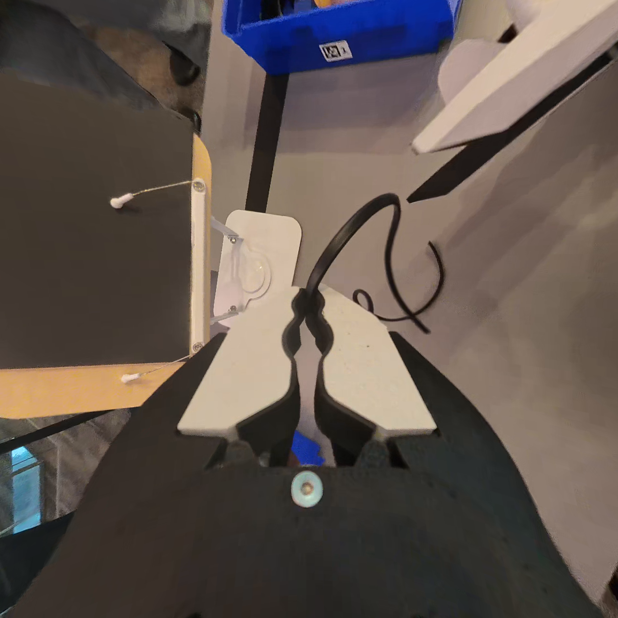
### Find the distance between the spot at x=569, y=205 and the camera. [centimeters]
Close to 29.8 cm.

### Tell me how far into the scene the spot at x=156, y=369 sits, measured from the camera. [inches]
Somewhere near 11.9 in.

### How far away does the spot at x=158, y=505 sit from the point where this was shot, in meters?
About 0.047 m.

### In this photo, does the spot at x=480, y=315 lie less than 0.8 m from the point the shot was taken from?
Yep.

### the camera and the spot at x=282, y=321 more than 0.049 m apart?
Yep.

